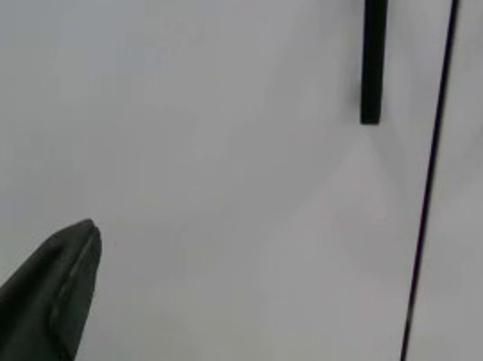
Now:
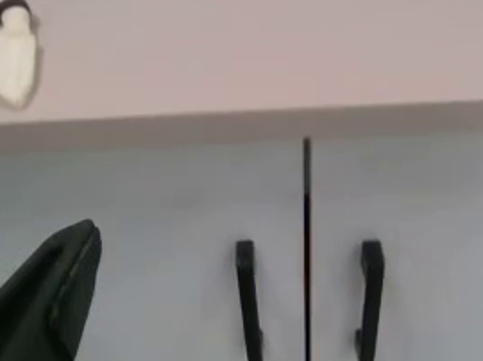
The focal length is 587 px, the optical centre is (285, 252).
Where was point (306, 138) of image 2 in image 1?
out of view
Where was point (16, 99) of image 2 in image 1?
out of view
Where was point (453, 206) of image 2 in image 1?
out of view
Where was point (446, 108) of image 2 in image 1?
out of view
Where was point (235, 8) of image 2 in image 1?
out of view
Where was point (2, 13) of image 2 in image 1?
out of view
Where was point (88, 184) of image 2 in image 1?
out of view
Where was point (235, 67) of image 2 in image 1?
out of view
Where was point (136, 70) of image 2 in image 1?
out of view
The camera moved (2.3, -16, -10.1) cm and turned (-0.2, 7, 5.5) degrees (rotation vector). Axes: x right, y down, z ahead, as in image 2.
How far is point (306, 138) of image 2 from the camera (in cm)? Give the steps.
Match in image 1: out of view, so can't triangulate
Estimated depth ≈ 32.5 cm
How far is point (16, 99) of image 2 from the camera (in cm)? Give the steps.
Match in image 1: out of view, so can't triangulate
Estimated depth ≈ 30.3 cm
